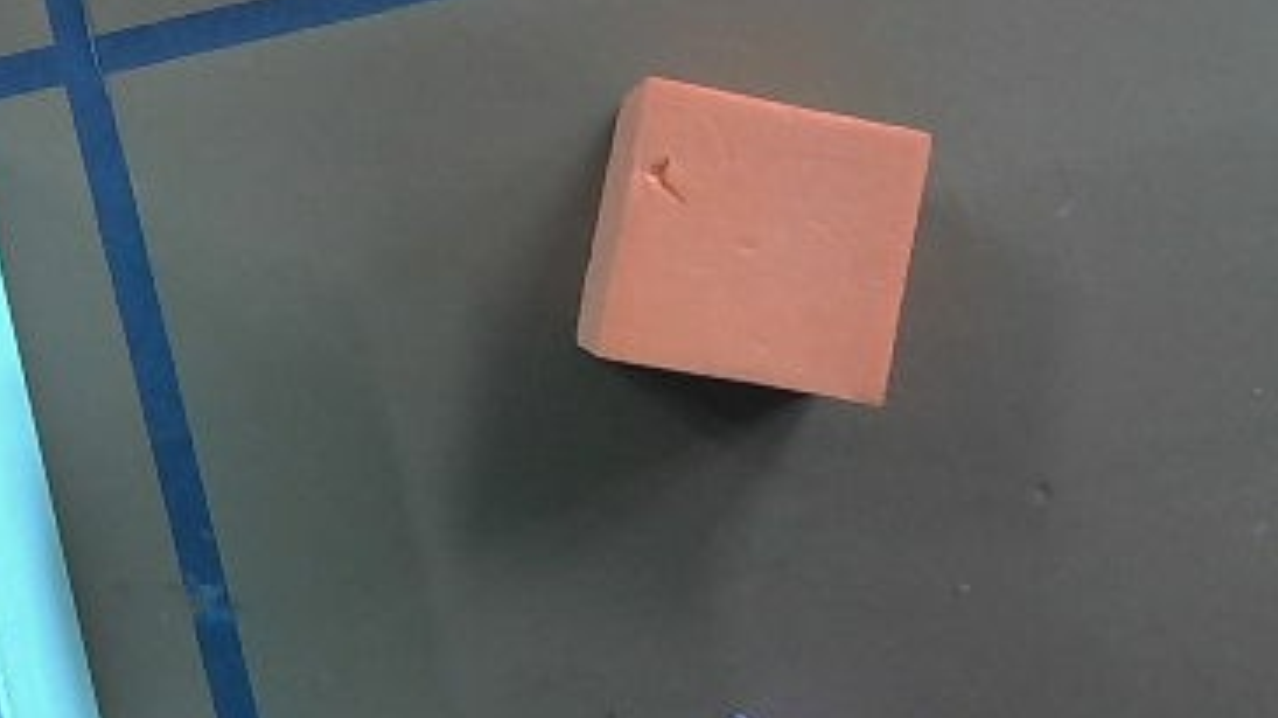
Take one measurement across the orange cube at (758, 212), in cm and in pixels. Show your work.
Actual size ≈ 5.9 cm
Endpoints: (728, 377), (779, 101)
Size in pixels = √((779 − 728)² + (377 − 101)²) = 281 px
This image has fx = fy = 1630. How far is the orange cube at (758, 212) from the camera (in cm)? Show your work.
Distance = focal length × actual size / size in pixels = 1630 × 5.9 / 281 = 34.2 cm
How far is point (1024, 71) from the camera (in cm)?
40.8
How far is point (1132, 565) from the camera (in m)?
0.410
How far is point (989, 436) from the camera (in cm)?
40.7
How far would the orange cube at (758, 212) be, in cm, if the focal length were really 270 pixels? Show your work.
Distance = focal length × actual size / size in pixels = 270 × 5.9 / 281 = 5.7 cm
